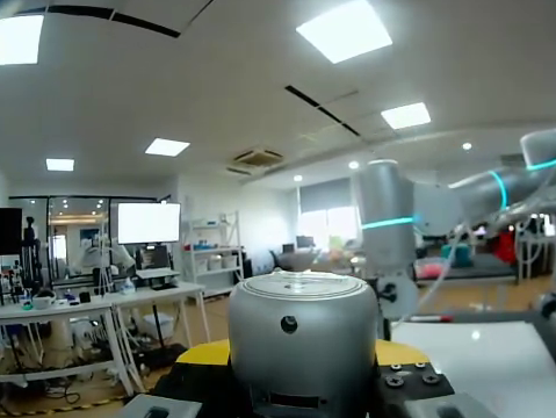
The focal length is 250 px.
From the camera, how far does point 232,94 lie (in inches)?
96.63

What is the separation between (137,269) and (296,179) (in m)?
4.299

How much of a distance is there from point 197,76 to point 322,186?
4.278 meters

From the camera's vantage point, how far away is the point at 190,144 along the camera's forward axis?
3606mm

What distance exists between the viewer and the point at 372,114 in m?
2.973

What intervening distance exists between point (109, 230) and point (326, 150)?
4.944 m

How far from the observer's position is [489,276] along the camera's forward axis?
104.2 cm

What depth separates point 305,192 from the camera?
6101 millimetres

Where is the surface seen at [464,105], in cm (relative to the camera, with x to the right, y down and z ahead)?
(236.1, -147.0, 232.7)

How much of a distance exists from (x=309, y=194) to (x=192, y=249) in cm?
311.8

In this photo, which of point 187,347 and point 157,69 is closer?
point 157,69

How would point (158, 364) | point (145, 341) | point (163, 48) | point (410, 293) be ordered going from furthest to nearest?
point (145, 341)
point (158, 364)
point (163, 48)
point (410, 293)

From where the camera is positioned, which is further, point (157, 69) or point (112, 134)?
point (112, 134)

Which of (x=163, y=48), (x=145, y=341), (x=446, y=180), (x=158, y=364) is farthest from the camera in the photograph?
(x=446, y=180)

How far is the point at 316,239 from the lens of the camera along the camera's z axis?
579.8 cm

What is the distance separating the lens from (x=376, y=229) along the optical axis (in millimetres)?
393

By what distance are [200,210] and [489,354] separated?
17.075ft

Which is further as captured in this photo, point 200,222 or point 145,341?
point 200,222

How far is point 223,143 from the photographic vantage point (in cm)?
373.0

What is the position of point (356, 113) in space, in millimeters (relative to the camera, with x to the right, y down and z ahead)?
(1000, -1292, 2965)

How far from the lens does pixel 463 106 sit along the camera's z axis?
2370 millimetres

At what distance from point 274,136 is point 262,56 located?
1.796 metres

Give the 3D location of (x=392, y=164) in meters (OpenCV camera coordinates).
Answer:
(0.199, -0.083, 0.396)
